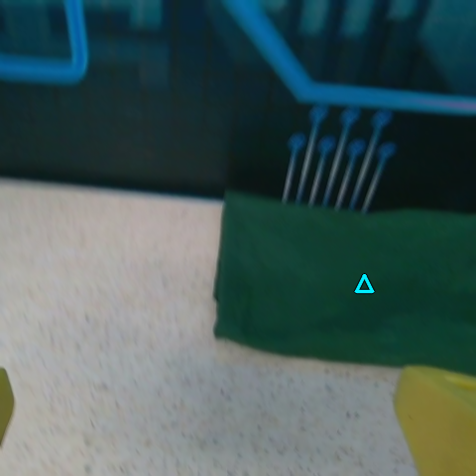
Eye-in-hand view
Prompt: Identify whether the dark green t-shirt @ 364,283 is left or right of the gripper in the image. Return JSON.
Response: {"result": "right"}

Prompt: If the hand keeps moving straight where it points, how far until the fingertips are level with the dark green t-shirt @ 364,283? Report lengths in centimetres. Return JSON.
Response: {"result_cm": 26.6}

